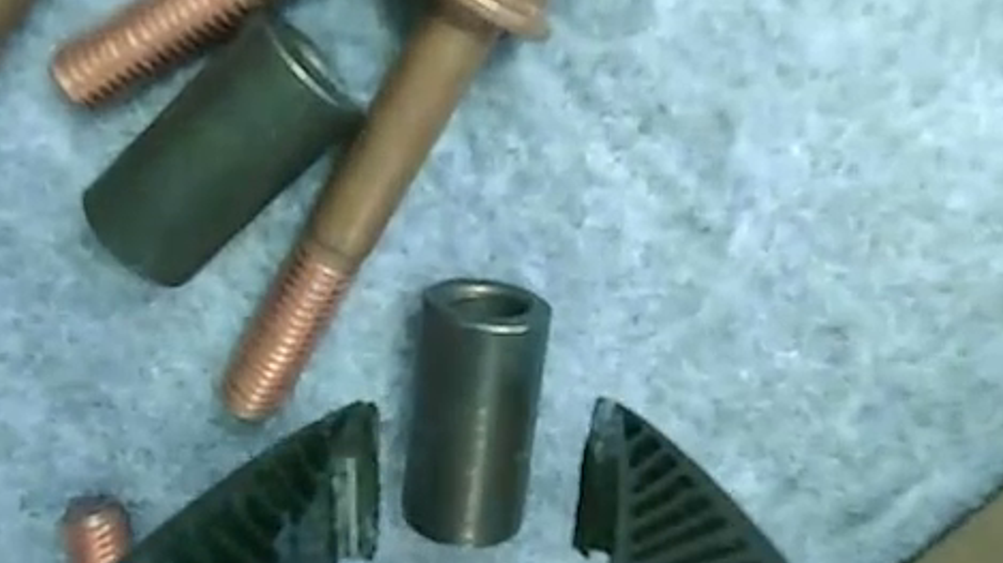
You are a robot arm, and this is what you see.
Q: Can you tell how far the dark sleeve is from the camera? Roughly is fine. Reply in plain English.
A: By my estimate, the dark sleeve is 13 centimeters from the camera.
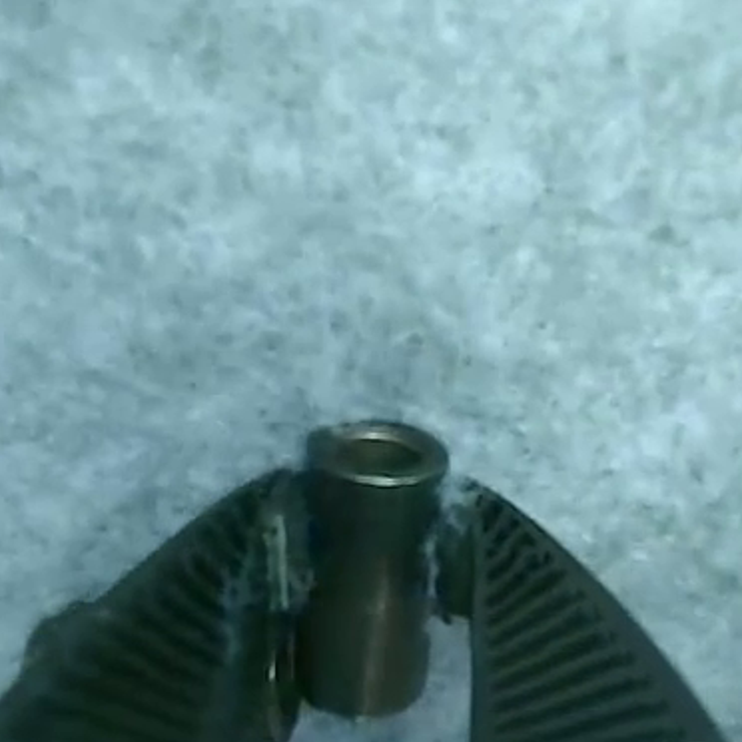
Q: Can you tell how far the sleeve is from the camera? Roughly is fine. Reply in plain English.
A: By my estimate, the sleeve is 11 centimeters from the camera.
